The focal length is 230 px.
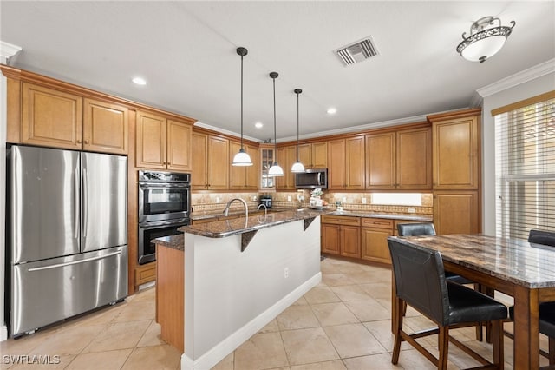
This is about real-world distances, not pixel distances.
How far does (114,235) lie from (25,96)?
165 cm

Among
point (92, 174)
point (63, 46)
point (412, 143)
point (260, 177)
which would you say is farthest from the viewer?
point (260, 177)

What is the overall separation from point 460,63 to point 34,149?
439 cm

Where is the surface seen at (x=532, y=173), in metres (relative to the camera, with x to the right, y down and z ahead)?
(2.98, -0.14, 2.70)

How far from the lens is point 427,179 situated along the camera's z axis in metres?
3.94

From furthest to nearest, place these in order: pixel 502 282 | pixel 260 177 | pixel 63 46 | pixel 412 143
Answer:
pixel 260 177, pixel 412 143, pixel 63 46, pixel 502 282

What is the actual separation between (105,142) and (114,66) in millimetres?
909

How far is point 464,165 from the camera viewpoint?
3.42 m

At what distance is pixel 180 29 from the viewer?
1876 mm

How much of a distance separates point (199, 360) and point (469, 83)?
13.6 ft

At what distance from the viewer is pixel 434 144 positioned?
12.0ft

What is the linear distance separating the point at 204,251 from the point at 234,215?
2890mm

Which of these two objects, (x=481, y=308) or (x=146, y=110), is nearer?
(x=481, y=308)

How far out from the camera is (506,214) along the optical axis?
2.96m

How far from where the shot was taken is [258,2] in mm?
1594

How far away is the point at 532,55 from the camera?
228 cm

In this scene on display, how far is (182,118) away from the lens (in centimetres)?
360

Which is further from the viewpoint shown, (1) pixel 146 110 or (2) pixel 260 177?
(2) pixel 260 177

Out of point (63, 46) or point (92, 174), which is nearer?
point (63, 46)

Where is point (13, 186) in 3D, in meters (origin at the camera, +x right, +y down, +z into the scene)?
(-2.44, 0.01, 2.13)

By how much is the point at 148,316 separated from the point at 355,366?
7.16 ft

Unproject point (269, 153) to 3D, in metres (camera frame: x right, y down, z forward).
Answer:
(-0.20, -0.79, 5.72)

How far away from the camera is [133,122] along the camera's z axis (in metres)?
3.07
